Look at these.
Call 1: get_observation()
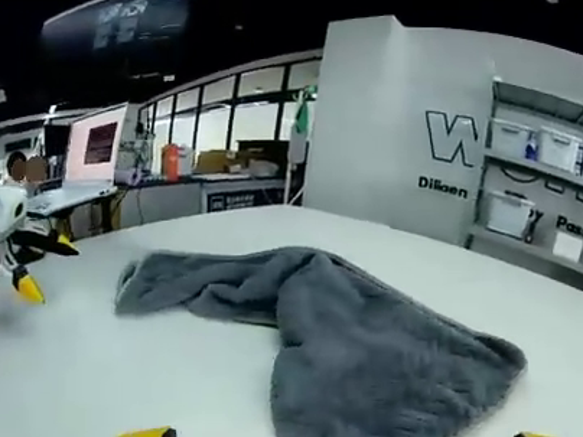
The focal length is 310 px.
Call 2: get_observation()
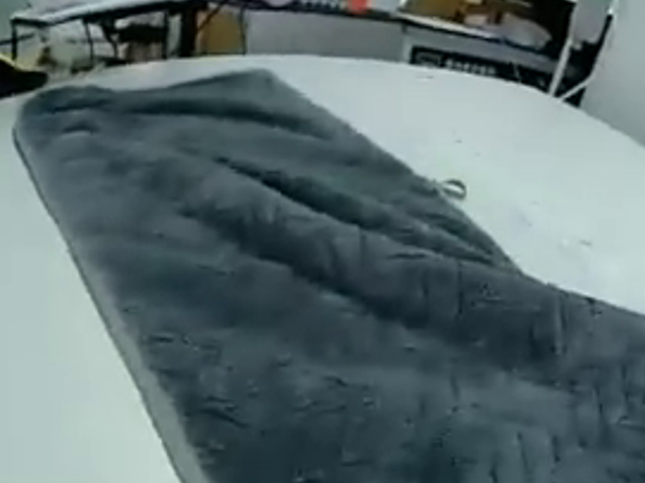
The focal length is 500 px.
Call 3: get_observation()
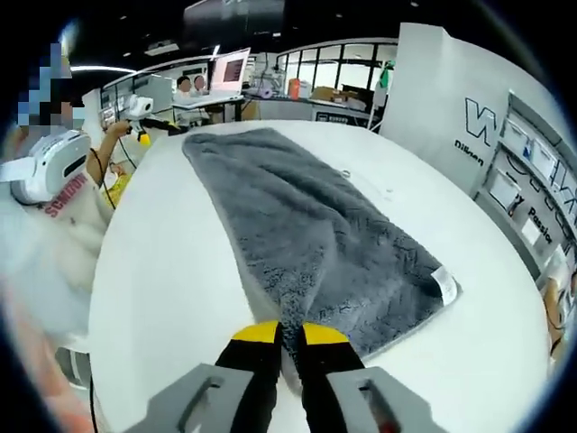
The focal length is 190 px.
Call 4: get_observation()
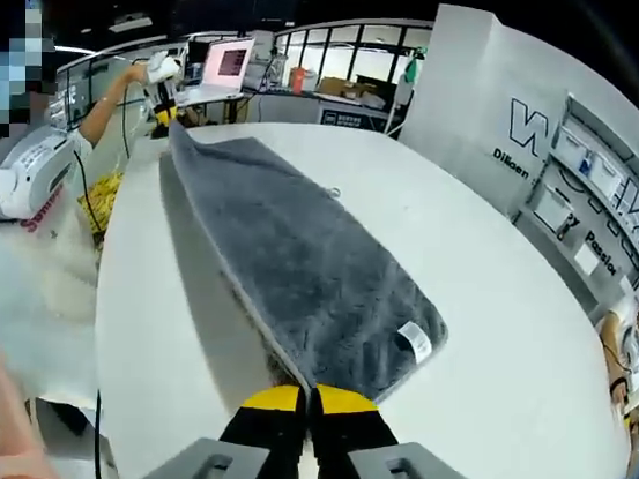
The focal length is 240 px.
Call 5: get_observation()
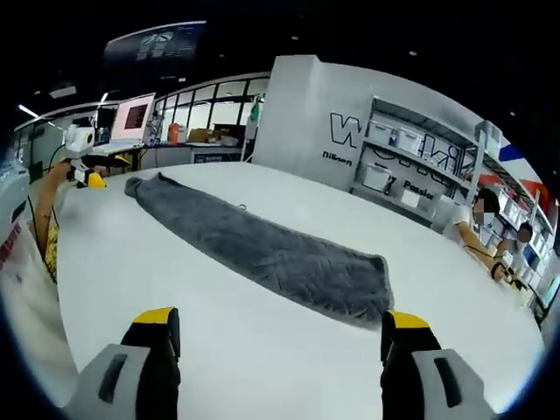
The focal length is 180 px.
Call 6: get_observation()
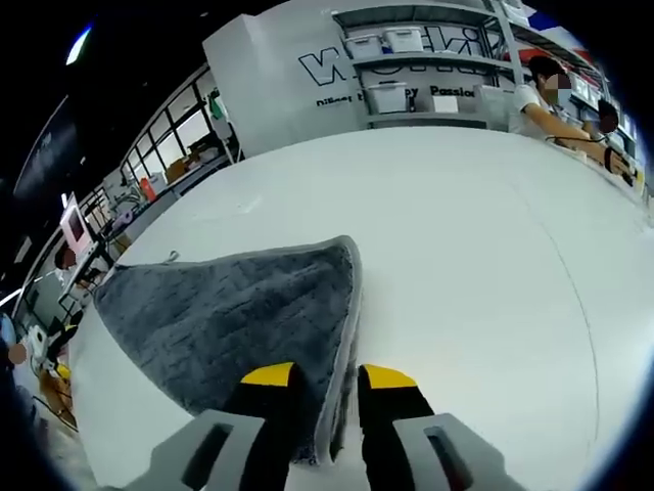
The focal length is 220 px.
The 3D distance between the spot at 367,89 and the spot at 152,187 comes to 2.56 m.
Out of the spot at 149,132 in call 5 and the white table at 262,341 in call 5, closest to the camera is the white table at 262,341 in call 5.
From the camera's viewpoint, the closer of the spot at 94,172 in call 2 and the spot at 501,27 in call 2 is the spot at 94,172 in call 2.
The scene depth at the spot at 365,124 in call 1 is 2.71 m.
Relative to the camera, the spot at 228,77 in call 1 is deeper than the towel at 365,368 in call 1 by 4.38 m.
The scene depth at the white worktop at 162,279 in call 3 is 0.19 m.
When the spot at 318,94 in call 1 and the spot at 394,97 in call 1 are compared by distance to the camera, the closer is the spot at 394,97 in call 1.
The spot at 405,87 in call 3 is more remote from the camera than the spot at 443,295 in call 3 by 1.52 m.
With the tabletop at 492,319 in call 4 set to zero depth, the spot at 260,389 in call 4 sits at -0.13 m.
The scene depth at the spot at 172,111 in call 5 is 4.28 m.
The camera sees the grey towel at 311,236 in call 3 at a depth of 0.23 m.
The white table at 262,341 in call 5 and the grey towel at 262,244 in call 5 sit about 0.18 m from each other.
